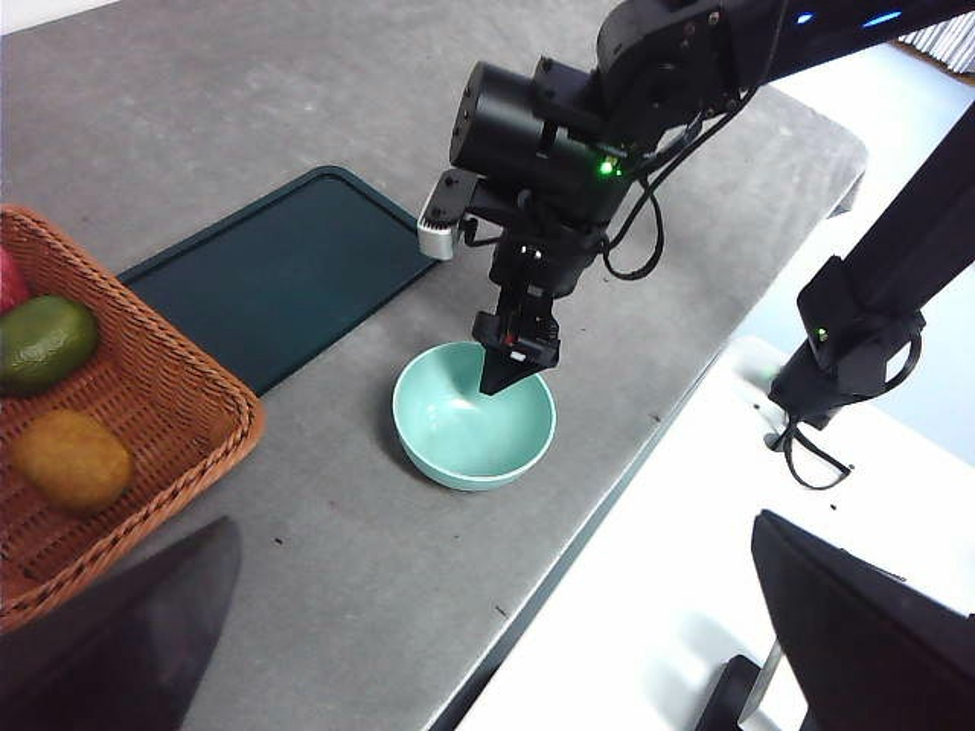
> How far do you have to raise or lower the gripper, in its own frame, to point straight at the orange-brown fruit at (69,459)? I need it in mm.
Down by 130 mm.
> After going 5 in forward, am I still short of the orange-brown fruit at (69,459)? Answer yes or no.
Yes.
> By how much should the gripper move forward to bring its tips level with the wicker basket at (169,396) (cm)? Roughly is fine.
35 cm.
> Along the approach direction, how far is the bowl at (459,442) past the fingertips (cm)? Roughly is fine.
38 cm.
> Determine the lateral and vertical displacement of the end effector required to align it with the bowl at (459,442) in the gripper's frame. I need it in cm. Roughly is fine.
Left by 3 cm, down by 18 cm.
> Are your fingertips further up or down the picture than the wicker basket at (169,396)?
Down.
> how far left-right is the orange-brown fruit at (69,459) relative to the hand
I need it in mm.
Left by 262 mm.
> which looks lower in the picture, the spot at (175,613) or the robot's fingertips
The spot at (175,613).
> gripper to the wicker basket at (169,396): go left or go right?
Left.
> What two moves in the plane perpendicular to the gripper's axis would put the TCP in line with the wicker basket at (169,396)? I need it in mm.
Left by 234 mm, down by 121 mm.
